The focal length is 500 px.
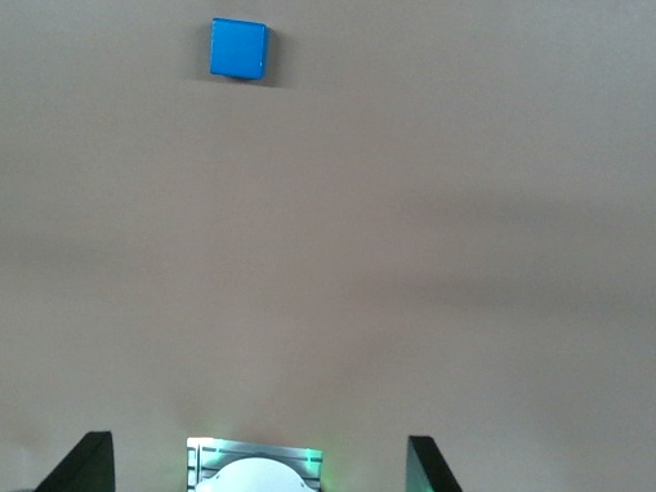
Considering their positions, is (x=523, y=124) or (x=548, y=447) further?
(x=548, y=447)

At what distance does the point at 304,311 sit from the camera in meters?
0.63

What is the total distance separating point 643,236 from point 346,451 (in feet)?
1.56

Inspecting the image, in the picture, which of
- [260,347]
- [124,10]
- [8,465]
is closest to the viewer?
[124,10]

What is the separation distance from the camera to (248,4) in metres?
0.50

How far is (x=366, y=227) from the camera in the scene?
1.943 feet

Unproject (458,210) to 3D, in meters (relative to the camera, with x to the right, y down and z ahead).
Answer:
(0.150, -0.041, 0.588)

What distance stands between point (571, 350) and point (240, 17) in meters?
0.57

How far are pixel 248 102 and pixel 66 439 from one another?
1.805 ft

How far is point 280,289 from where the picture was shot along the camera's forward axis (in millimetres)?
617

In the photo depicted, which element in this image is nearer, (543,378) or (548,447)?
(543,378)

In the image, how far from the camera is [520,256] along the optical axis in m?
0.61

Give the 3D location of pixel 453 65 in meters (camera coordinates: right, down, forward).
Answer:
(0.129, -0.187, 0.531)

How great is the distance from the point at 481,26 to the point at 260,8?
22.3 cm

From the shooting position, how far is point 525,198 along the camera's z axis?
585 mm

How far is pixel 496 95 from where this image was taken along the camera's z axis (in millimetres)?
543

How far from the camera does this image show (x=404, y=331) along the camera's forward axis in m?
0.64

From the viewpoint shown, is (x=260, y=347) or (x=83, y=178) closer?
(x=83, y=178)

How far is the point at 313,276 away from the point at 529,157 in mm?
279

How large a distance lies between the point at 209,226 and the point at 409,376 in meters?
0.33

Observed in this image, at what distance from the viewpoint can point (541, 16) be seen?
51.7 centimetres

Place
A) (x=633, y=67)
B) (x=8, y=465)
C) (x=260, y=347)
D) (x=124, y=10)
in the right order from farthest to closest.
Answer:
(x=8, y=465), (x=260, y=347), (x=633, y=67), (x=124, y=10)

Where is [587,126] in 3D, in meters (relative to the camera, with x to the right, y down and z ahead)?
(0.279, -0.128, 0.558)
